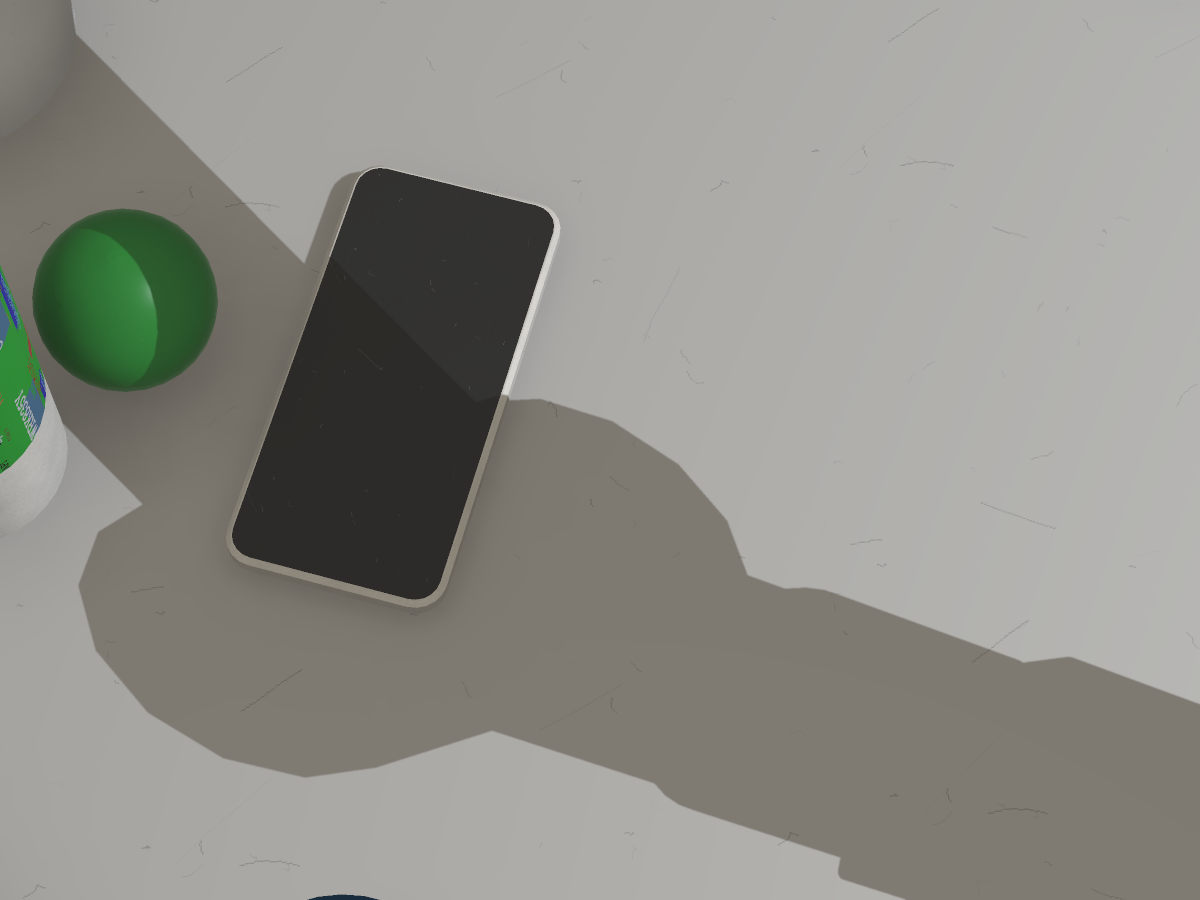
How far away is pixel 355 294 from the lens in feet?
2.941

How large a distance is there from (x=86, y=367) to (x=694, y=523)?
0.192m

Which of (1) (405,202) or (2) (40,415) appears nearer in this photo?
(2) (40,415)

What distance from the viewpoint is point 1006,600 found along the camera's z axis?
863 mm

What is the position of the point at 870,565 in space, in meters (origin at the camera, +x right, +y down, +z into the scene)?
(0.083, 0.036, 0.868)

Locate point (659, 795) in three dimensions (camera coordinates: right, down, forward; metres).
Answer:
(0.018, 0.103, 0.837)

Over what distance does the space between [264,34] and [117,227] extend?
122 mm

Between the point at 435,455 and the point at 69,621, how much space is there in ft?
0.403

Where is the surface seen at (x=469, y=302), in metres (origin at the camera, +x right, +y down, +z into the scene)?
(-0.042, -0.047, 0.895)

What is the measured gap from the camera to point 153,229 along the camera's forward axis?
0.857 meters

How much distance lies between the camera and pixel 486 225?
0.907 meters

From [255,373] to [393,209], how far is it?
7.0 centimetres

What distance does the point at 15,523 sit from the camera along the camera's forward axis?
34.11 inches

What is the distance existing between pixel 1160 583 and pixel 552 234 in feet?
0.727

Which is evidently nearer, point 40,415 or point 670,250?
point 40,415

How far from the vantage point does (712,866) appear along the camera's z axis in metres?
0.828

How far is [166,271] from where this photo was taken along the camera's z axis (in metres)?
0.850

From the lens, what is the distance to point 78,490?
877 millimetres

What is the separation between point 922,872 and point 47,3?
0.390 m

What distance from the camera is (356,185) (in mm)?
913
